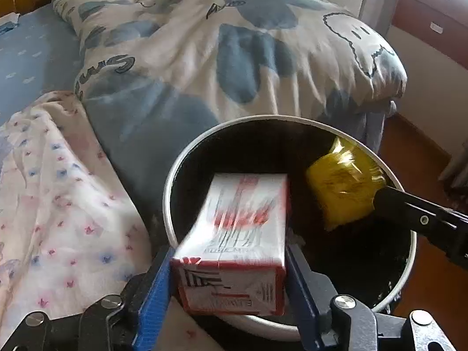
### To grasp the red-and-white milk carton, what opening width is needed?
42 mm

